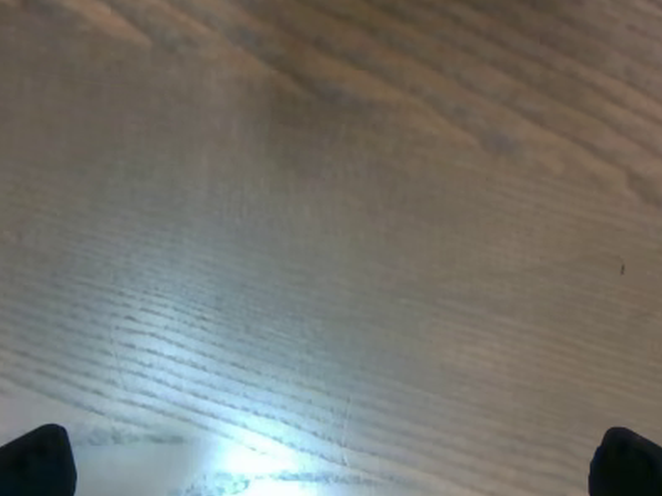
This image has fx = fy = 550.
The range from the camera to the spot at pixel 439,480 is 0.291 metres.
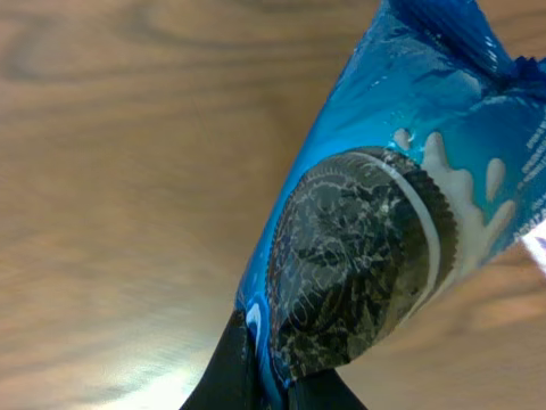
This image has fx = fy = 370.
The range from the camera to the spot at pixel 255,54 is 0.266 metres.
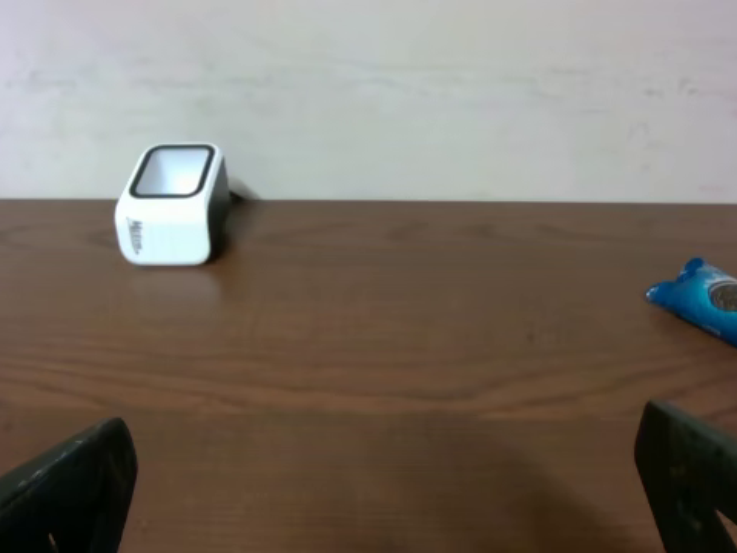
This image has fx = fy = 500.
The range from the camera to the spot at pixel 403,163 is 0.590 metres.
